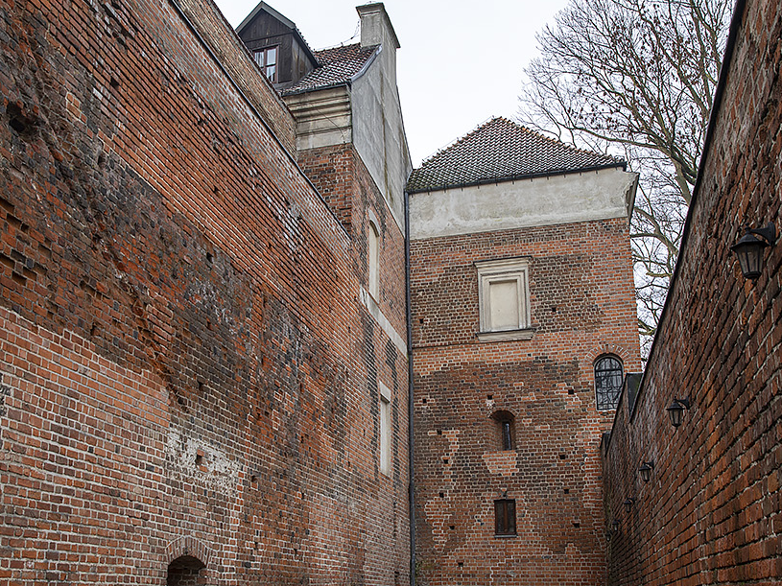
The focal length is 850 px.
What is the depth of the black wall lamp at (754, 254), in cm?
366.4
